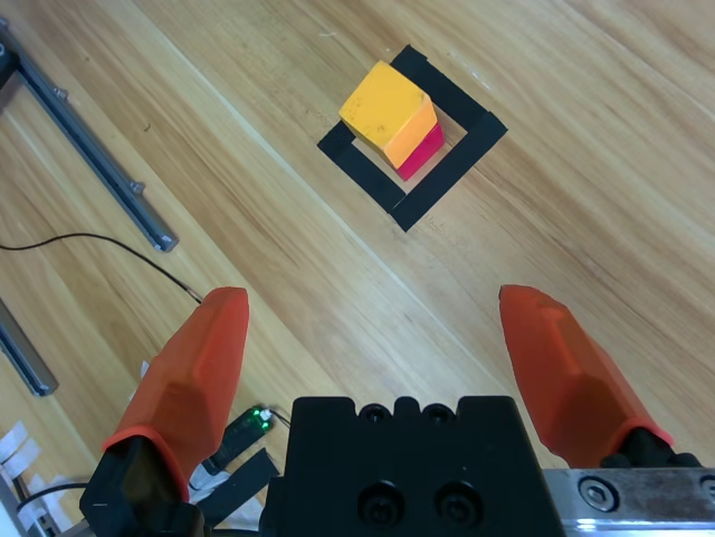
Prompt: Suppose the image were accidentally flipped top-to-bottom. On which side of centre would the black tape square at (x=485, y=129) then be, right or left?
Response: Right.

Prompt: If the camera pans steadily, which direction, right or left, keeps the black tape square in view the longest?
Response: Right.

